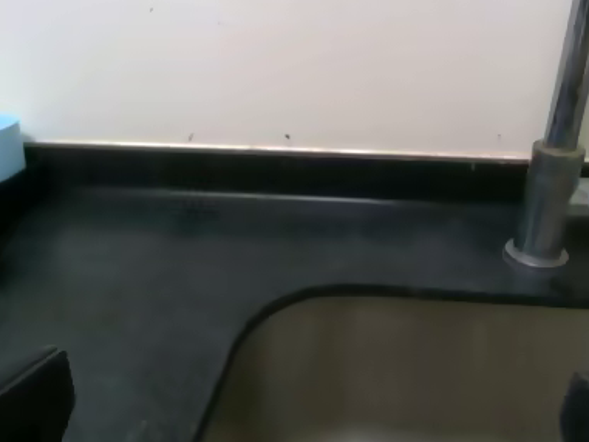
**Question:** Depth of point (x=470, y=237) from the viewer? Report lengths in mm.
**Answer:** 428

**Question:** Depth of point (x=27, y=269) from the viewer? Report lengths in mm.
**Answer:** 420

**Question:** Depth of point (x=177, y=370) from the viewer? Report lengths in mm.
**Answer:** 314

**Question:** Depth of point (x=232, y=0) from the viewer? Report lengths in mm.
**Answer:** 447

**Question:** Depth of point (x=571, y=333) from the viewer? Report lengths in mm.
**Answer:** 354

